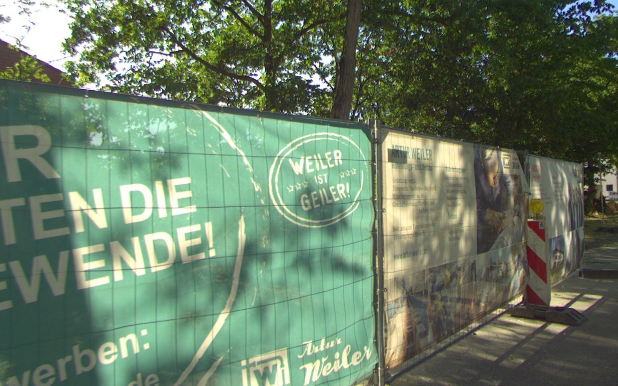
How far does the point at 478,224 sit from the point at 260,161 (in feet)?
9.27

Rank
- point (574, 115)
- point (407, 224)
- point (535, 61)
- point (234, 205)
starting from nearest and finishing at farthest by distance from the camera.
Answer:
1. point (234, 205)
2. point (407, 224)
3. point (535, 61)
4. point (574, 115)

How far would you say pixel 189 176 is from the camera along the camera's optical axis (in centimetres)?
244

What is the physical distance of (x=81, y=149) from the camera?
207 cm

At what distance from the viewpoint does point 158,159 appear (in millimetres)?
2333

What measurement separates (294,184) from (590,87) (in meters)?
22.8

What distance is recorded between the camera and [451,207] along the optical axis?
14.1ft

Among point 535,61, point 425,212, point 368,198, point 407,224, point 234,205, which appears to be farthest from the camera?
point 535,61

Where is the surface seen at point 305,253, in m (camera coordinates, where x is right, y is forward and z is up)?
(-0.07, 8.92, -1.09)

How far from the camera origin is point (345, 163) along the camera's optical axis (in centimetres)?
320

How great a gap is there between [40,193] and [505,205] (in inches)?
183

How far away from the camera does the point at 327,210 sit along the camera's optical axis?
304cm

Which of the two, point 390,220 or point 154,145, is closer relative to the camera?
point 154,145

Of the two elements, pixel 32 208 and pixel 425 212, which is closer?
pixel 32 208

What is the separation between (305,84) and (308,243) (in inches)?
352

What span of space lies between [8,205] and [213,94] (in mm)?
16727

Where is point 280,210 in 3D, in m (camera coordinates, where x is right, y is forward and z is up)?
(-0.17, 2.79, -0.10)

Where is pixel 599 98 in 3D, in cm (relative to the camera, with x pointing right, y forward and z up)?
(1121, 1851, 353)

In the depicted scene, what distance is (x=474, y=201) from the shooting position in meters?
4.66

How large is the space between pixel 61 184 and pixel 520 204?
5.14 metres

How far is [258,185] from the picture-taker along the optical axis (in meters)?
2.70

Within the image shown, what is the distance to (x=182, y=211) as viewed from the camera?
2378 millimetres

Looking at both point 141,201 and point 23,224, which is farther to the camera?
point 141,201
